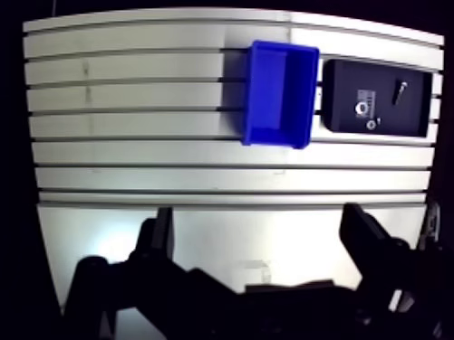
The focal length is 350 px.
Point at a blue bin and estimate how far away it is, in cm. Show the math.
Pixel: (279, 80)
Endpoints: (244, 92), (315, 98)
Size in pixels = sqrt((315 - 244)^2 + (98 - 92)^2) = 71 px
True size: about 10.9 cm
Distance from the camera = focal length * true size / size in pixels = 350 * 10.9 / 71 = 53.7 cm
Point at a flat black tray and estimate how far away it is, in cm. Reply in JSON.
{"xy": [418, 113], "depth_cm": 56.1}
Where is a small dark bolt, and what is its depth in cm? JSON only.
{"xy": [400, 89], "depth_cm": 54.5}
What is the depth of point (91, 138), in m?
0.60
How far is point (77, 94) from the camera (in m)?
0.58
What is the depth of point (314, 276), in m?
0.67
